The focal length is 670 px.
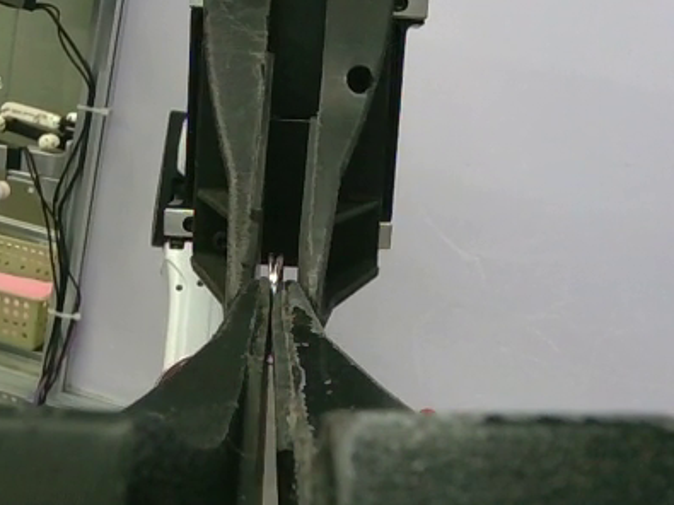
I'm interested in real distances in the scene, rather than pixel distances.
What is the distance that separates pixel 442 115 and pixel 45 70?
192.7cm

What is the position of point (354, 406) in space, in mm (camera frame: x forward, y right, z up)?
(81, 2, -18)

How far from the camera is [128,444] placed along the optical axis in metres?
0.033

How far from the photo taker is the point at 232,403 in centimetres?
8.0

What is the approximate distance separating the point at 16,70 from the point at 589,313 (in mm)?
2142

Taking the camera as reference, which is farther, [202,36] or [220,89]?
[202,36]

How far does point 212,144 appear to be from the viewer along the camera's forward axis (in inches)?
8.49

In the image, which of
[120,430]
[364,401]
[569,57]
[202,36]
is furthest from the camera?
[569,57]

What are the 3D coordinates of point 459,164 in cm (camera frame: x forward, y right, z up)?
(75.7, 13.6, 9.9)

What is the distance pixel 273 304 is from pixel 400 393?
72.0 centimetres

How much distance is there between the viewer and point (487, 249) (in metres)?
0.775

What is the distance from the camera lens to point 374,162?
21.9 centimetres

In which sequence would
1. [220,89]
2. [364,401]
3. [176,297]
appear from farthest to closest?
[176,297]
[220,89]
[364,401]

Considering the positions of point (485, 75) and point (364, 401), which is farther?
point (485, 75)

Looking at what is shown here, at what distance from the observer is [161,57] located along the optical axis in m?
0.746

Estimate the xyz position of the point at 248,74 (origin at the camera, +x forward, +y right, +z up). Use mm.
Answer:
(189, -26, 52)

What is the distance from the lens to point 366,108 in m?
0.189

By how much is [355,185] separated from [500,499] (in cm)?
18.9

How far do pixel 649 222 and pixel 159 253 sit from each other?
55.7 cm

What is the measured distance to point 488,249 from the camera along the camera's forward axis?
0.775 meters

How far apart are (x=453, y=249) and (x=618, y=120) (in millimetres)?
223

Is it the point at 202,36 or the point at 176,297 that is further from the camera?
the point at 176,297

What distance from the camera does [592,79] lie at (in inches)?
28.44
